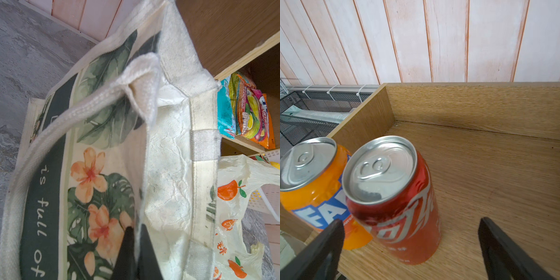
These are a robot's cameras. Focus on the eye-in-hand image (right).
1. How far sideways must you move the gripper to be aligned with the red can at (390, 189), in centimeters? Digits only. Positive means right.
-1.1
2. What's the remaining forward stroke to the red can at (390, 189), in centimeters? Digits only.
1.1
